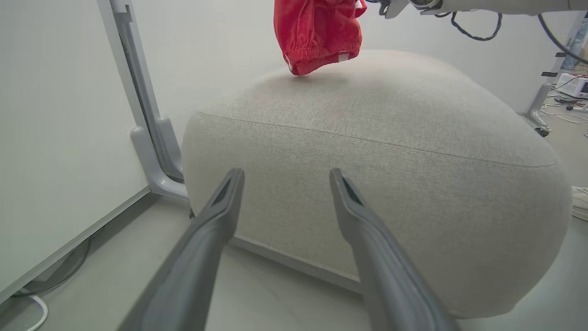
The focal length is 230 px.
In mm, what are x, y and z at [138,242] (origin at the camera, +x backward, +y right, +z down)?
(-550, -387, 210)

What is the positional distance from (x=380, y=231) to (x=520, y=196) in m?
0.252

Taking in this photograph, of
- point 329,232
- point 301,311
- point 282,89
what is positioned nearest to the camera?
point 329,232

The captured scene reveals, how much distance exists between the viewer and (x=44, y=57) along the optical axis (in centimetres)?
36.2

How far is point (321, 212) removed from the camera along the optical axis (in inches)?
12.30

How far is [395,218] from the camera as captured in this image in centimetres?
27.0

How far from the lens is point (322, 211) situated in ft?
1.021

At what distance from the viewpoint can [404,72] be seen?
0.408 m

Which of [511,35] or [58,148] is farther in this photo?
[511,35]

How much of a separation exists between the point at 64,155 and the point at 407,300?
603 mm

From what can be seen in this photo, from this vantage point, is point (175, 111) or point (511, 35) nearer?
point (175, 111)

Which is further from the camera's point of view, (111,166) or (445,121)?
(111,166)

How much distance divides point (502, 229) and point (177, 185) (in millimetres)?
680

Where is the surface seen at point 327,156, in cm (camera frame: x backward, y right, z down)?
(-28.5, 4.2, -0.2)

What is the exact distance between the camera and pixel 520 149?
0.233 metres

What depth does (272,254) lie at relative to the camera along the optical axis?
1.403 feet

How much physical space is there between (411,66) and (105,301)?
77.7cm

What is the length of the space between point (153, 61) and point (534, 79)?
55.41 inches

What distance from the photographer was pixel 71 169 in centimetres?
43.6

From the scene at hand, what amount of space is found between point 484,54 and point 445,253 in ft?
3.407

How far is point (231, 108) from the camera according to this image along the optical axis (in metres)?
0.358

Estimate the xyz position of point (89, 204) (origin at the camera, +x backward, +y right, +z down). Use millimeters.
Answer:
(-479, -450, 102)

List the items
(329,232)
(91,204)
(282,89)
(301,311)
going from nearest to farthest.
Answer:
1. (329,232)
2. (282,89)
3. (301,311)
4. (91,204)
